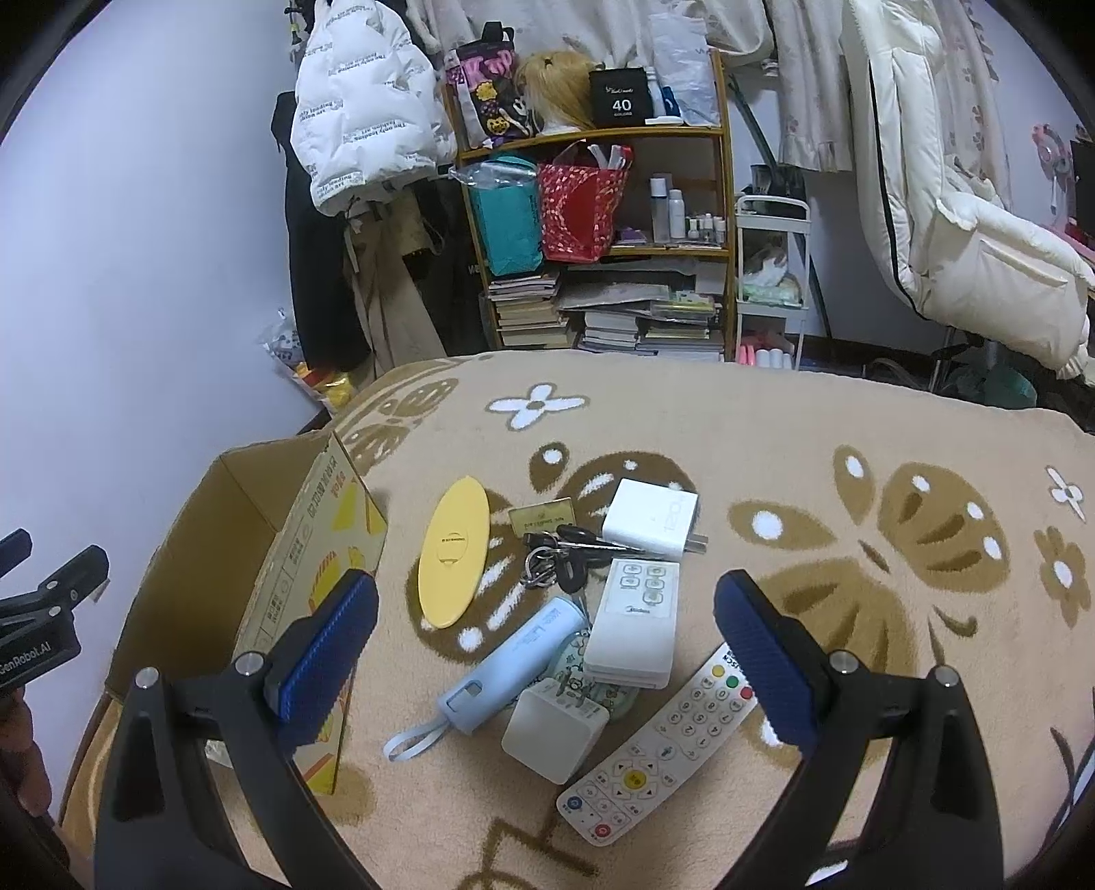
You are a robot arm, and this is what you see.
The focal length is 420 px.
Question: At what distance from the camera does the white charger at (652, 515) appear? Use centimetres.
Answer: It's roughly 29.9 cm from the lens.

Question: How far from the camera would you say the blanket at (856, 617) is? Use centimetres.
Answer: Depth: 22.1 cm.

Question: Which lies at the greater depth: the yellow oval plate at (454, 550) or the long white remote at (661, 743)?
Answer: It would be the yellow oval plate.

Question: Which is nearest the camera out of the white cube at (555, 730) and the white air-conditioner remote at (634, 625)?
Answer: That's the white cube.

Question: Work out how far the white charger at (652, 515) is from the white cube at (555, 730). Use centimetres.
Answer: About 16.6 cm apart.

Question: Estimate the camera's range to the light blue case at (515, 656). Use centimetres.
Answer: Roughly 23.4 cm from the viewpoint.

